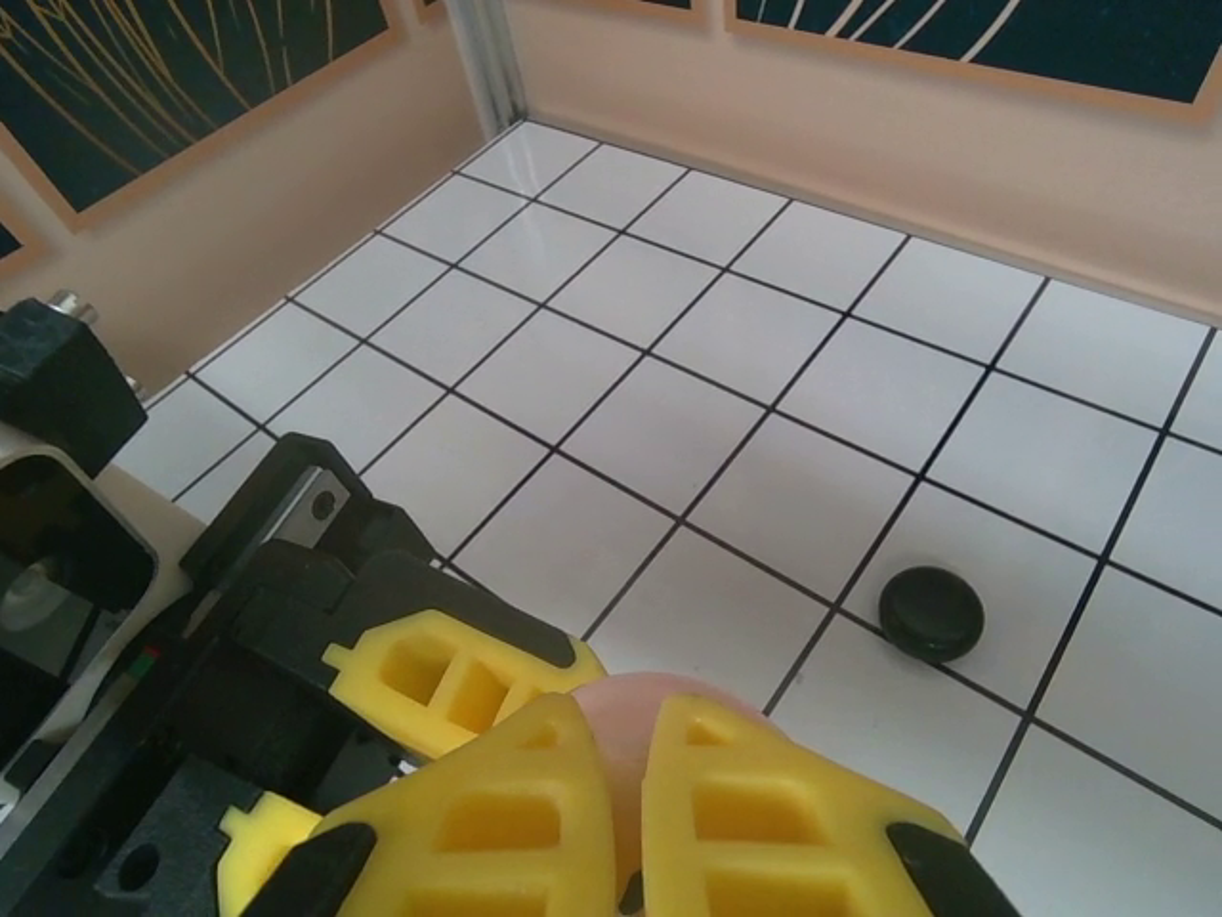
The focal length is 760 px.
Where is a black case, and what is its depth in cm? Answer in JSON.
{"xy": [930, 616], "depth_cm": 36.6}
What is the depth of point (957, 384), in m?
0.47
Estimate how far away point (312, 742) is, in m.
0.14
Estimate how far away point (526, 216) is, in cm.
65.1
